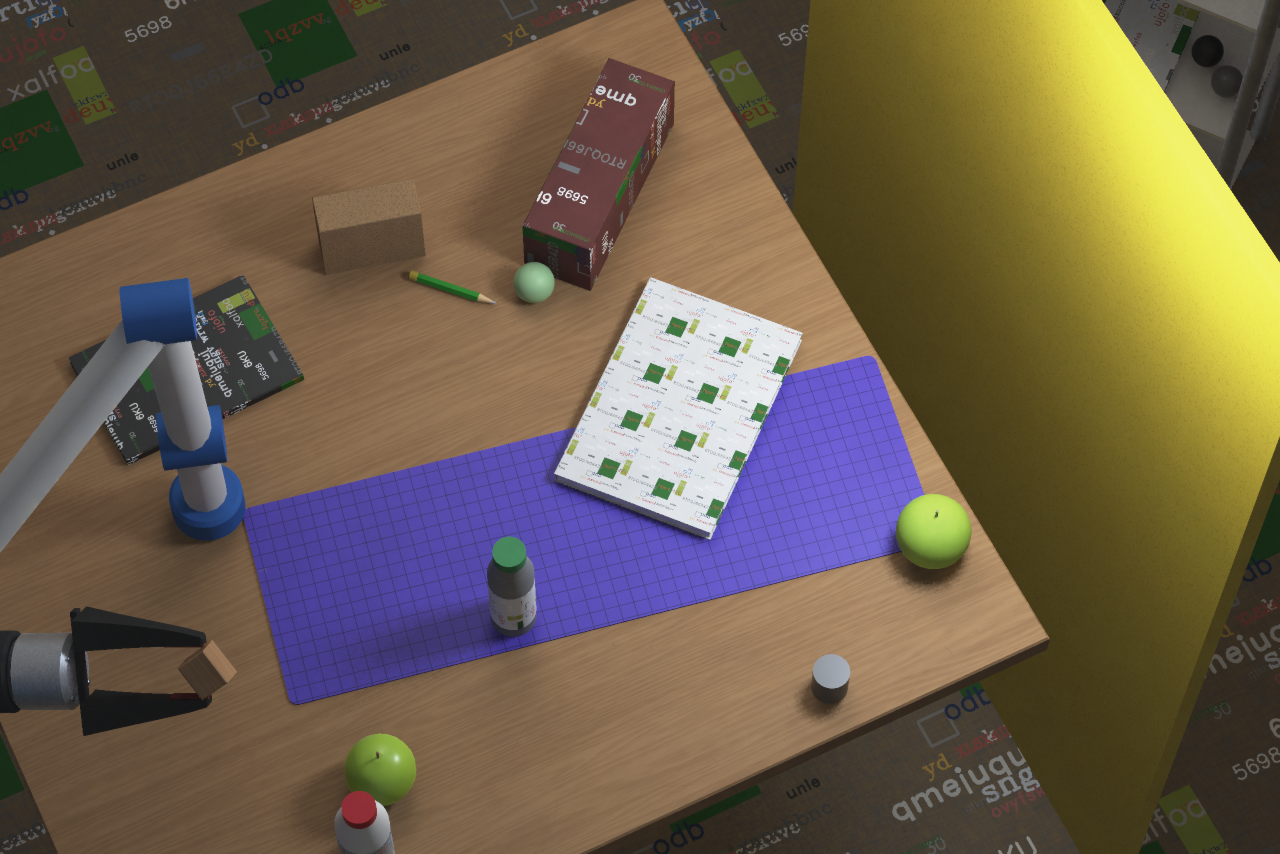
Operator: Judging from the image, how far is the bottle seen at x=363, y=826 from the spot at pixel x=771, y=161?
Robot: 172 centimetres.
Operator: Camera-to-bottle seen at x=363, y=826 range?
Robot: 289 centimetres.
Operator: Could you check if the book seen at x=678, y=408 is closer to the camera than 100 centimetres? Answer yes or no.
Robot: No.
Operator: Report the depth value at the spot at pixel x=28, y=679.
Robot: 278 centimetres.
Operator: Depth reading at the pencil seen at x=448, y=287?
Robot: 326 centimetres.
